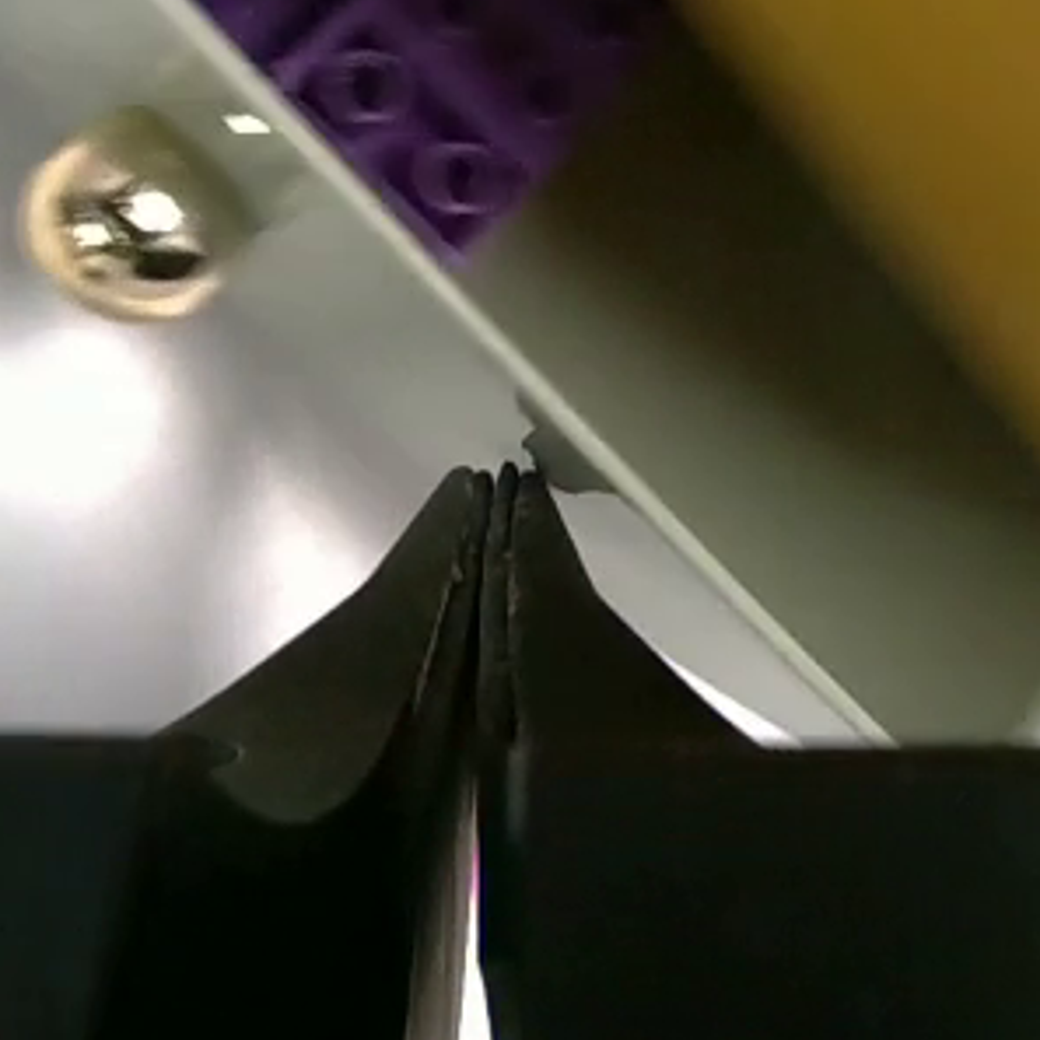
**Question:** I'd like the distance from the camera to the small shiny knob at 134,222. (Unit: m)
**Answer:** about 0.141 m

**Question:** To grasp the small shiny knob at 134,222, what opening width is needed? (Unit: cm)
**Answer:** about 2.1 cm

